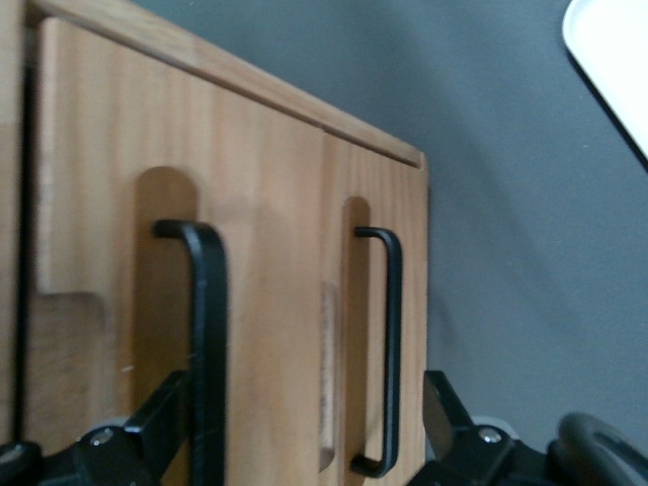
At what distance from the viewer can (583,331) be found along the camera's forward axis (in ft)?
0.985

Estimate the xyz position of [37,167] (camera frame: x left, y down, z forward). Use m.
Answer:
(0.095, -0.025, 0.126)

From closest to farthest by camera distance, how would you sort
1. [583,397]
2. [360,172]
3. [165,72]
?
[165,72] → [360,172] → [583,397]

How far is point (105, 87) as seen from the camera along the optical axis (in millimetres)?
141

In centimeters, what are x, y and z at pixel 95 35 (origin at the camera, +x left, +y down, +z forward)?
(8.4, -7.5, 13.9)

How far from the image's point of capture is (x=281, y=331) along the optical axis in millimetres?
205

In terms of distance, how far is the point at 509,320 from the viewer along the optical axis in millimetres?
332

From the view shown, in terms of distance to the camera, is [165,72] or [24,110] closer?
[24,110]

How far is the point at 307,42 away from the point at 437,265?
31.3cm

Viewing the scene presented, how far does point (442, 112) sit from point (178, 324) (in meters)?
0.312

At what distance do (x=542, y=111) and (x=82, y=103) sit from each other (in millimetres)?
325

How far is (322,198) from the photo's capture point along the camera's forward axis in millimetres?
235

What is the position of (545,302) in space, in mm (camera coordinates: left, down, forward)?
(-177, 48, 316)

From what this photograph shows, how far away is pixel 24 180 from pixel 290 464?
0.177 metres

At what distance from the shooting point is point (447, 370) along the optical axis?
0.363m

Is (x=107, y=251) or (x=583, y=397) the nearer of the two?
(x=107, y=251)

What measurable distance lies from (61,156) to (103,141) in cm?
1.6

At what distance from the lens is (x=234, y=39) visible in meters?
0.553

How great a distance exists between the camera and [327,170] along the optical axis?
239mm

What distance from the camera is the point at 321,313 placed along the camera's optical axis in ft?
0.761

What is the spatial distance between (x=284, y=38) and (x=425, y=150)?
0.255 metres

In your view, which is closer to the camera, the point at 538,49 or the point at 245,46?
the point at 538,49

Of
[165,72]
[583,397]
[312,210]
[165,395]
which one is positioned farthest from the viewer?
[583,397]
